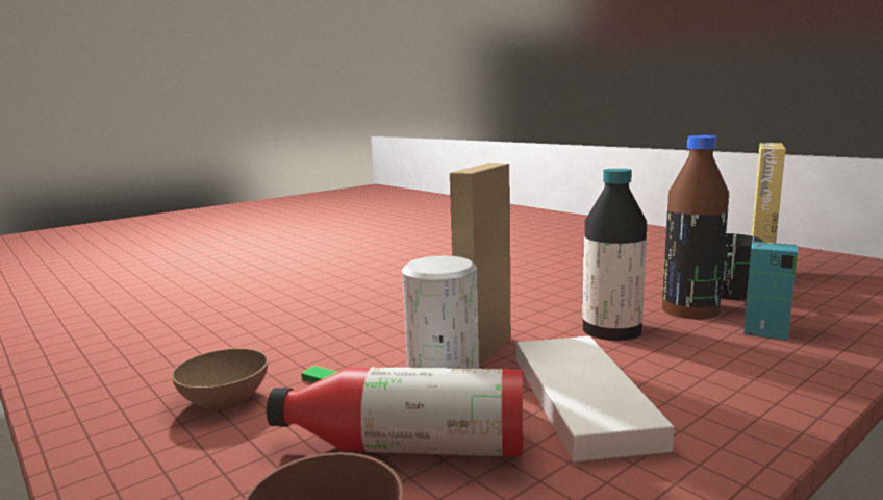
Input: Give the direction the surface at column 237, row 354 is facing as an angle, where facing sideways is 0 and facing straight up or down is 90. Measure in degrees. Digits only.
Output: 15
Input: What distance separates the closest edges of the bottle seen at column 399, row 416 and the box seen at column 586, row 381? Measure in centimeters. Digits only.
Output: 2.6
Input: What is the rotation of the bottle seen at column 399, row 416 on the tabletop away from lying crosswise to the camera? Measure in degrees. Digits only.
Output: 6
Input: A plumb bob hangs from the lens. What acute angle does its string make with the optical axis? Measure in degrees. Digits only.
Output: 76
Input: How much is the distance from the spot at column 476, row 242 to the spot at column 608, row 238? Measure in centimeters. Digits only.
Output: 15.4
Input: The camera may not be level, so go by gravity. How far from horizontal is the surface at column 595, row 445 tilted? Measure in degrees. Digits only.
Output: 90
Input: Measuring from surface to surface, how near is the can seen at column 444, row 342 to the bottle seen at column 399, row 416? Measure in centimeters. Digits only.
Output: 3.0
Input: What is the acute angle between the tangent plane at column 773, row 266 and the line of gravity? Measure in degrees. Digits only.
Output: 0
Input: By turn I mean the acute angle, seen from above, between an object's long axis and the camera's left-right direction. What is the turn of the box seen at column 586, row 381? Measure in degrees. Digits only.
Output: 83
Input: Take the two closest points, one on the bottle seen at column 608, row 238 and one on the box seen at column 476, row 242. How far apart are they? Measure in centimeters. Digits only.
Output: 8.5
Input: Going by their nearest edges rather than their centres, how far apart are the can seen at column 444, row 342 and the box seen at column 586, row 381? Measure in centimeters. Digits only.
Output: 4.8
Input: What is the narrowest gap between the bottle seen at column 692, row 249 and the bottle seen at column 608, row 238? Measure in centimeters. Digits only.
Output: 5.9
